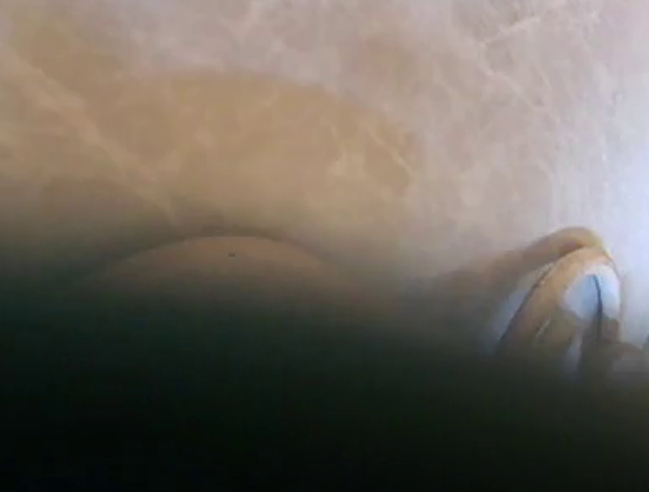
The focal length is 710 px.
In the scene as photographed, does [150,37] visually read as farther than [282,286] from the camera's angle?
No

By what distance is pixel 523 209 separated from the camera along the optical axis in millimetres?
154

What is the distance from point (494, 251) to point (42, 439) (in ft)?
0.335

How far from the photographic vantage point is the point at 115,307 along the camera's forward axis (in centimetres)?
8.6

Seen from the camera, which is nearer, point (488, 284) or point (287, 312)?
point (287, 312)

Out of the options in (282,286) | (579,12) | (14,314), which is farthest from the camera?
(579,12)

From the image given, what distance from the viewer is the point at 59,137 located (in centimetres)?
7.5

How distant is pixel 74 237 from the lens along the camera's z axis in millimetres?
80

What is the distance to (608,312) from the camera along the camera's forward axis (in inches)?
8.33

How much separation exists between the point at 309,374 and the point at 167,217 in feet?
0.117

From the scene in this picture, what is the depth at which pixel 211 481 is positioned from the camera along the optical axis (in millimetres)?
93

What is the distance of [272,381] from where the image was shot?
10.3cm

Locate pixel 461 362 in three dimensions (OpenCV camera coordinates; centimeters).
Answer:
(3.1, 2.5, 15.4)

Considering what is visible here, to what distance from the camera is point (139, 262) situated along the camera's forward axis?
0.088 metres

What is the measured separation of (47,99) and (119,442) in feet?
0.149

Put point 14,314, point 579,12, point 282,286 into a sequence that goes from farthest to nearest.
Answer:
1. point 579,12
2. point 282,286
3. point 14,314

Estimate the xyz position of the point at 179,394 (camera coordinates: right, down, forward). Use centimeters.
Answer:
(-1.9, 2.0, 9.3)

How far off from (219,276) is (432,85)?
0.052 m

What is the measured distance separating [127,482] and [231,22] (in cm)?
6.1

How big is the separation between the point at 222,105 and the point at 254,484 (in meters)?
0.054

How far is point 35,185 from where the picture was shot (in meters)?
0.075

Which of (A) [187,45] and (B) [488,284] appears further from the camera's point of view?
(B) [488,284]

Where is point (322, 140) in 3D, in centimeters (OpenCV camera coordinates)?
(0.0, -1.6, 10.4)
